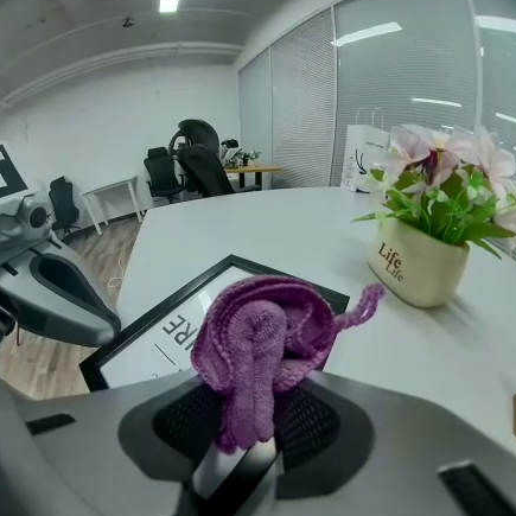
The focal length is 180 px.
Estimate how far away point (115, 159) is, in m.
2.407
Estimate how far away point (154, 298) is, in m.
0.193
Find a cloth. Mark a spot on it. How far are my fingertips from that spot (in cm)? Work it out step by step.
Where the fingertips would meet: pixel (237, 364), depth ≈ 10.7 cm
Cloth: pixel (265, 339), depth ≈ 8.0 cm
Ahead = object depth - fingertip depth = 8.0 - 10.7 = -2.7 cm
Right of the fingertips ≈ 1.5 cm
Down from the fingertips ≈ -2.6 cm
Distance = sqrt(ahead^2 + right^2 + down^2) = sqrt((-2.7)^2 + 1.5^2 + (-2.6)^2) = 4.0 cm
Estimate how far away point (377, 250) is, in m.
0.205
